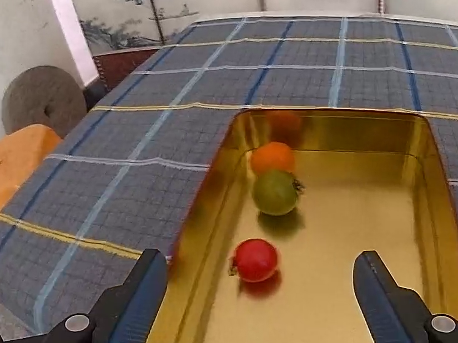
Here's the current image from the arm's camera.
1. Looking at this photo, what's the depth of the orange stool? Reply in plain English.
That's 70.7 cm.
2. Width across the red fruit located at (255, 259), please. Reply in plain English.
I'd estimate 3.0 cm.
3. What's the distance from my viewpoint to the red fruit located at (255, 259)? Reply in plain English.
21.8 cm, roughly.
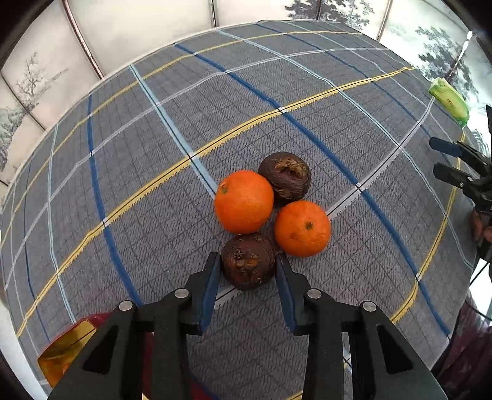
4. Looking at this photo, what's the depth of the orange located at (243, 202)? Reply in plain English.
That's 10.6 cm.
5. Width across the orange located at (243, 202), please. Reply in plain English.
I'd estimate 3.5 cm.
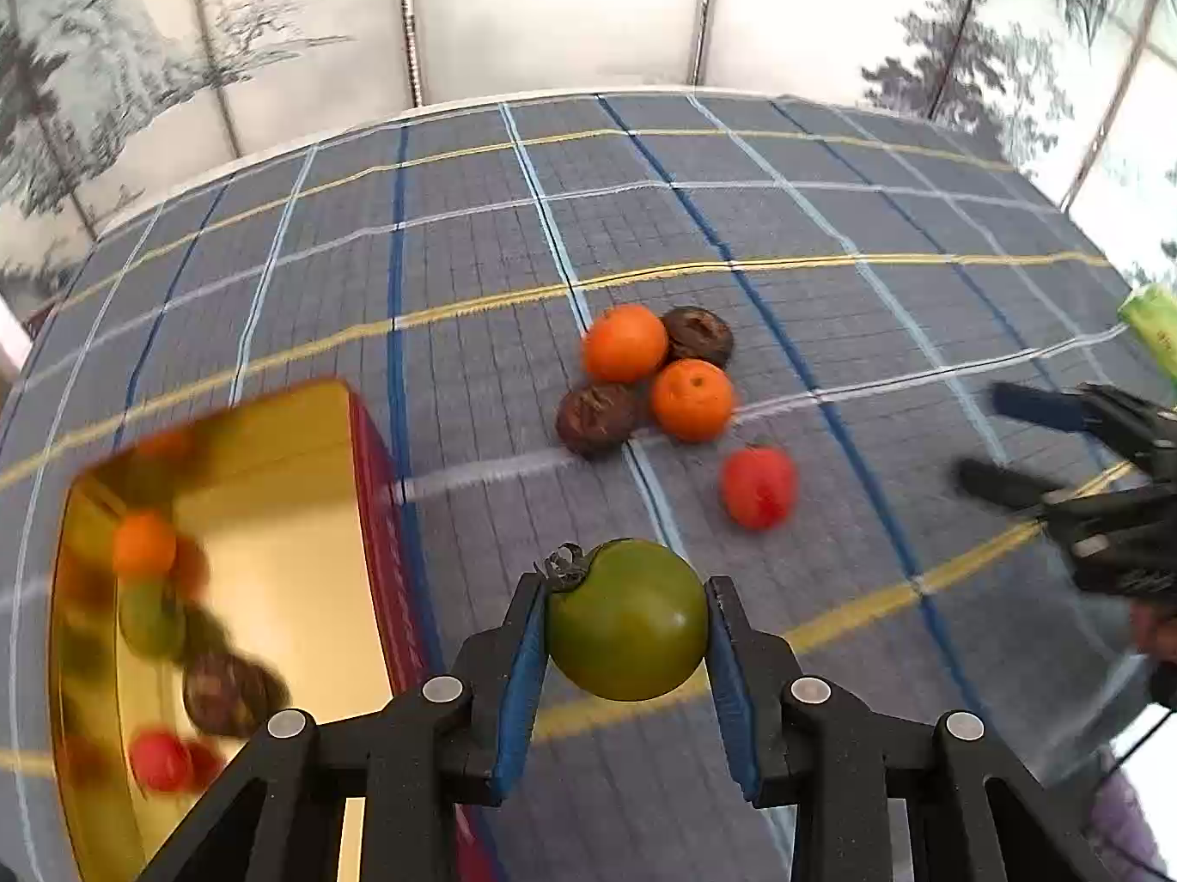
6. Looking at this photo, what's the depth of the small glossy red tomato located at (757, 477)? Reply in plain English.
That's 20.1 cm.
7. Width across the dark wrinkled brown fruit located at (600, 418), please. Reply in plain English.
I'd estimate 3.5 cm.
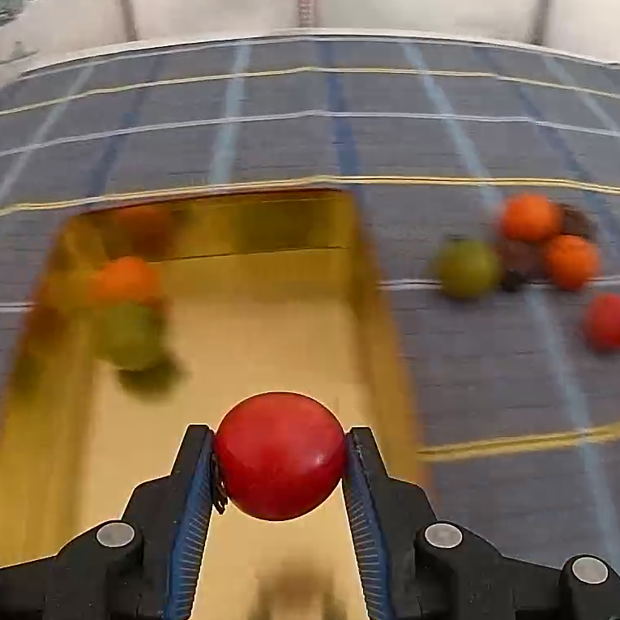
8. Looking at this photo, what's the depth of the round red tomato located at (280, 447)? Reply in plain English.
That's 10.4 cm.
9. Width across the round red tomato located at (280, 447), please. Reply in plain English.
I'd estimate 2.9 cm.
